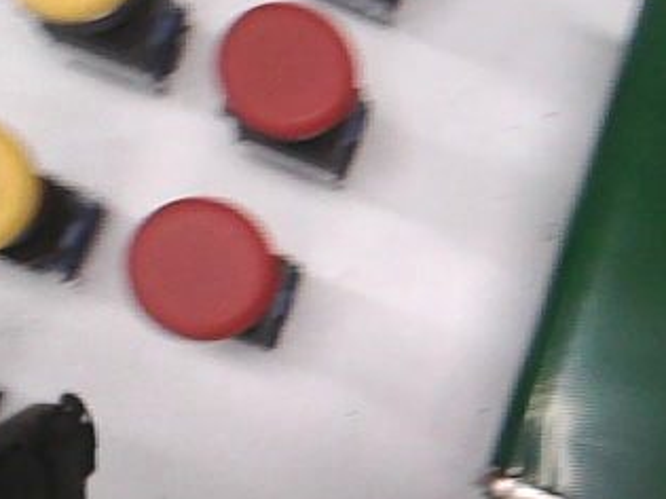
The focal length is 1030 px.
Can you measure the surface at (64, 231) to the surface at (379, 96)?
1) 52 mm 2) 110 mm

2

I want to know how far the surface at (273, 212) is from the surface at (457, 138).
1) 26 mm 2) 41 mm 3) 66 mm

3

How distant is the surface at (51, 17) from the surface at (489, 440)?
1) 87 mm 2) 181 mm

2

